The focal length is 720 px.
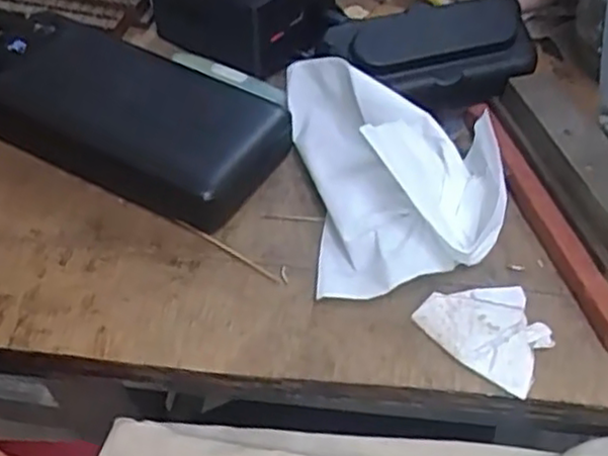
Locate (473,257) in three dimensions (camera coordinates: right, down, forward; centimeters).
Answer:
(7.2, 1.2, 30.2)

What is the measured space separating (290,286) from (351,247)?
31 mm

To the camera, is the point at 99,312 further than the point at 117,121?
No

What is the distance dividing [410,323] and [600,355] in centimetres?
7.9

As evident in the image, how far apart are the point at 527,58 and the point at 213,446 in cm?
23.7

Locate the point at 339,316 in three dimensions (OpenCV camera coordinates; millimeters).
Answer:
(15, 37, 298)

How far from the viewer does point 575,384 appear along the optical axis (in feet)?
0.900

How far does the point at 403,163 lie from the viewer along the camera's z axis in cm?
30.3

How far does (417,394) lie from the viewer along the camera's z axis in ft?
0.910

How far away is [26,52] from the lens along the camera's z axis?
0.369 metres

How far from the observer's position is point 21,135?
0.353 metres

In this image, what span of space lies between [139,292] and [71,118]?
0.091m

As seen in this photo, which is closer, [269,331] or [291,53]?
[269,331]

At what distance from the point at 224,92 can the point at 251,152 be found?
5.0 cm

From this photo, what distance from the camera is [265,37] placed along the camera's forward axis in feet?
1.246

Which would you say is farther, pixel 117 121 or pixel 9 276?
pixel 117 121

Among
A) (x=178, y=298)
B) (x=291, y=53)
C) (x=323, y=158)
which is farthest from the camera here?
(x=291, y=53)

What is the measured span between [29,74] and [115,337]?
14.7 cm

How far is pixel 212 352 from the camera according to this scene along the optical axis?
28.4 centimetres

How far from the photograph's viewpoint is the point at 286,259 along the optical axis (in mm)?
316

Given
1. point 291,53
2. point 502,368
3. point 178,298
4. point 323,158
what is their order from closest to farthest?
1. point 502,368
2. point 178,298
3. point 323,158
4. point 291,53

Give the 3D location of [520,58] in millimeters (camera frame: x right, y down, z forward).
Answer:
(107, -84, 354)

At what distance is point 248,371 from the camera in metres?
0.278
